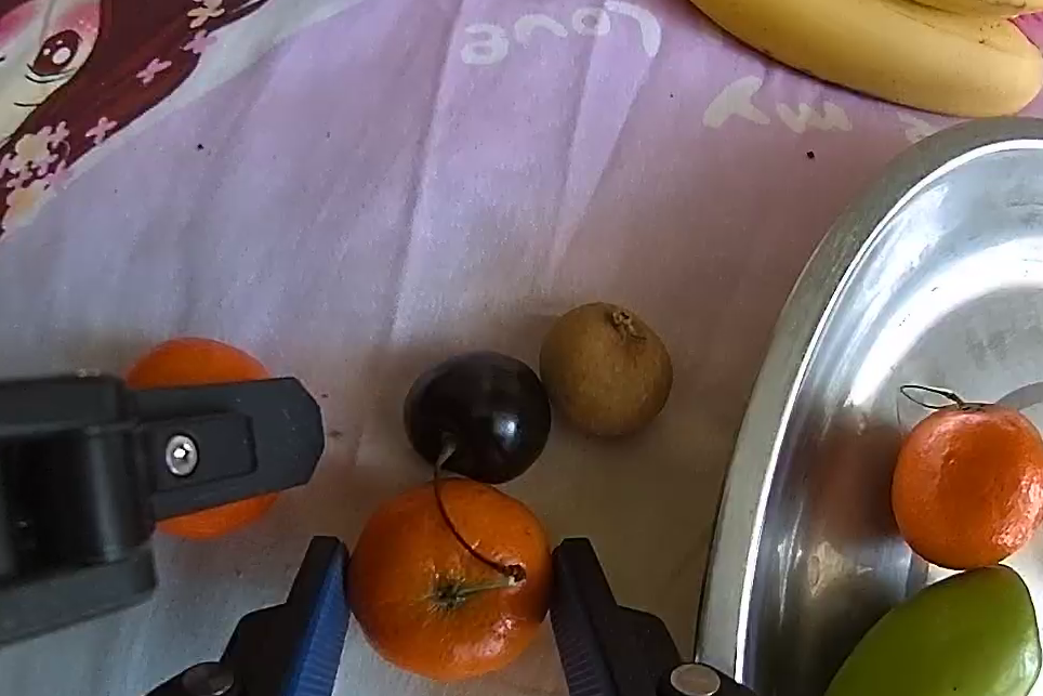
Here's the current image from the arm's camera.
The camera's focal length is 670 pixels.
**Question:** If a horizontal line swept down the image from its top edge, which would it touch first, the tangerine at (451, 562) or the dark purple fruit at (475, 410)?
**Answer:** the dark purple fruit

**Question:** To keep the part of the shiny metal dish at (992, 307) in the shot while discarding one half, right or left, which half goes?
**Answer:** left

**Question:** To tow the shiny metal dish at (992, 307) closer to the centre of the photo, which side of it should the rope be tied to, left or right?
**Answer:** left

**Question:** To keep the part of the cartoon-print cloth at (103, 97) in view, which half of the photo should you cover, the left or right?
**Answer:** right

